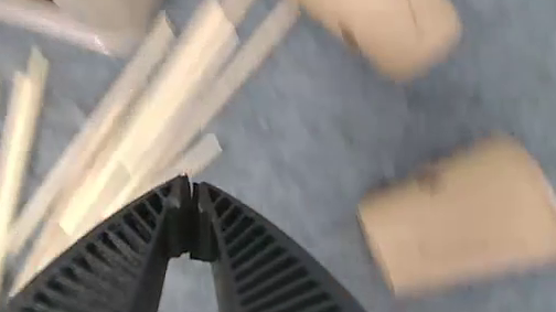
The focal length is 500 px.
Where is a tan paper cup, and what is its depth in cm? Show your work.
Position in the image: (479, 215)
Edge pixels: (380, 267), (551, 187)
Span in pixels = √((551 − 380)² + (267 − 187)²) = 189 px
Real span ≈ 9.1 cm
Distance = focal length × real span / span in pixels = 500 × 9.1 / 189 = 24.1 cm
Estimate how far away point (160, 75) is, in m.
0.31
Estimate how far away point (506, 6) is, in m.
0.33
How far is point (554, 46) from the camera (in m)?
0.33
